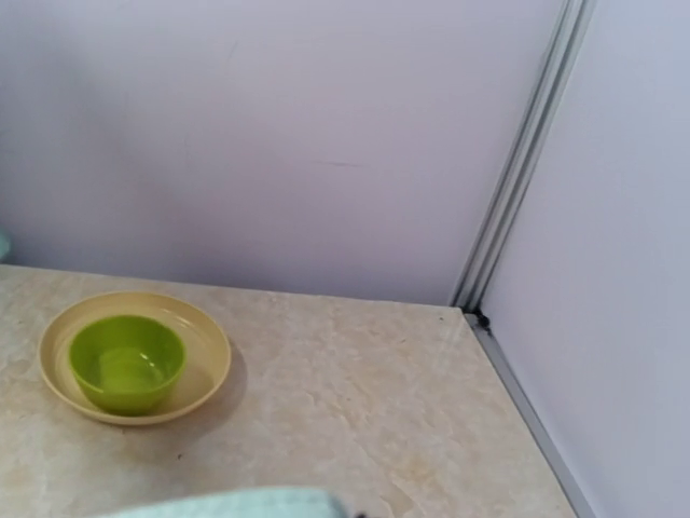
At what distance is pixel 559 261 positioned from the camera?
2.192 feet

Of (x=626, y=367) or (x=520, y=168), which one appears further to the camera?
(x=520, y=168)

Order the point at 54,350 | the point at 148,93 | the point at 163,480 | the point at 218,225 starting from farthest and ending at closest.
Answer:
the point at 218,225, the point at 148,93, the point at 54,350, the point at 163,480

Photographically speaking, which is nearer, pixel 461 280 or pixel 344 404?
pixel 344 404

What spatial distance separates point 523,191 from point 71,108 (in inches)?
23.96

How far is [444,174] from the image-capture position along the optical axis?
0.76 meters

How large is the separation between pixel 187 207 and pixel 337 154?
210mm

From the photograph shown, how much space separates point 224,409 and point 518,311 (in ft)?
1.40

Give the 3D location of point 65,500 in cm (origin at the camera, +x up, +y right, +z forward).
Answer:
(-20.0, -22.8, 40.7)

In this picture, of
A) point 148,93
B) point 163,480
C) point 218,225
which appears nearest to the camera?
point 163,480

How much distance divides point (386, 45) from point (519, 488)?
20.75 inches

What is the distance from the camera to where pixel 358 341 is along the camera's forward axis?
0.69m

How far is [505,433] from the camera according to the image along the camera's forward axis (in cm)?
60.5

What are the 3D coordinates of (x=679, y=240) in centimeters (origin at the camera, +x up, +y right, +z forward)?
(1.9, 33.1, 48.4)

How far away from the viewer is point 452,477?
21.00 inches

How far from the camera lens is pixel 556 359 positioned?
650mm

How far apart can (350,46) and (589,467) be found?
560 mm

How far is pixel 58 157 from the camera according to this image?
2.088ft

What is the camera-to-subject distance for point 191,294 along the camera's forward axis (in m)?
0.69

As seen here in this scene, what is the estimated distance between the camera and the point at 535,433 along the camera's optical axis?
62.3 centimetres

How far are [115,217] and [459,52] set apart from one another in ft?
1.62

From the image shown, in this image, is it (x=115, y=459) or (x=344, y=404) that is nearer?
(x=115, y=459)

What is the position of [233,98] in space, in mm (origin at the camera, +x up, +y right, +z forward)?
(194, -128, 644)
